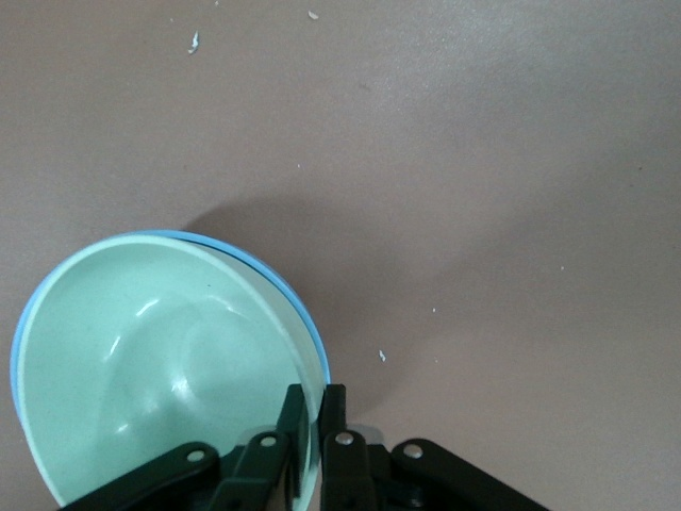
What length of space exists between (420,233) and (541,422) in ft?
0.411

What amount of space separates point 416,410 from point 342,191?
0.410ft

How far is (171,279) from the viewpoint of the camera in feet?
0.617

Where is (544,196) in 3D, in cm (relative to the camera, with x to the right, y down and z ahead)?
(10.2, -3.1, 20.7)

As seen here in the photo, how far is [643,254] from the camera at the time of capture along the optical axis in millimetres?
211

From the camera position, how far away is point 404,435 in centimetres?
22.6

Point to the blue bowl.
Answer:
(255, 265)

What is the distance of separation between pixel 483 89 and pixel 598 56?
57mm

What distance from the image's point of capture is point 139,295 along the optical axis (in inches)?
7.45

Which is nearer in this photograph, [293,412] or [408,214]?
[293,412]

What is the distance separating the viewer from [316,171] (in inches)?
8.10

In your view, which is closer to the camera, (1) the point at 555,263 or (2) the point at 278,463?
(2) the point at 278,463

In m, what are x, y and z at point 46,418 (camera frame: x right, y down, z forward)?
(-0.127, 0.069, 0.174)

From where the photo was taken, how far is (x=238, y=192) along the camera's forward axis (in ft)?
0.680

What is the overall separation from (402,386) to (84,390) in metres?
0.155

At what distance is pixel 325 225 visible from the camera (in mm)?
210

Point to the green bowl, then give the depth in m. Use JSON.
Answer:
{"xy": [161, 362], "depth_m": 0.203}

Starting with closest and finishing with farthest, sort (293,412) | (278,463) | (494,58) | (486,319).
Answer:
(278,463) → (293,412) → (494,58) → (486,319)

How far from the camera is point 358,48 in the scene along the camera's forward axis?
19.7 centimetres
